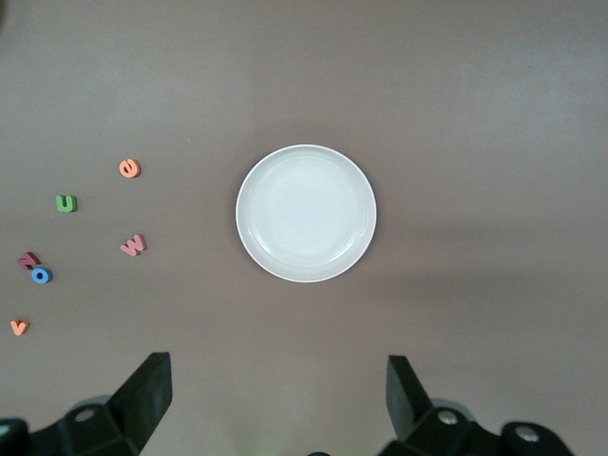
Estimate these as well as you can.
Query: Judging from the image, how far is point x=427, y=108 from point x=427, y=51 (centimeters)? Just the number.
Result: 7
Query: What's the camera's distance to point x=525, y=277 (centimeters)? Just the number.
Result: 56
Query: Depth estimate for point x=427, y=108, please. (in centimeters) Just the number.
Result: 51
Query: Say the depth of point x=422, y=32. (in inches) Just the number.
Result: 19
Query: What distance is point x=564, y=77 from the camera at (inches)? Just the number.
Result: 20
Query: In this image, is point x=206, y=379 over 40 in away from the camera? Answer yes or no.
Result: no
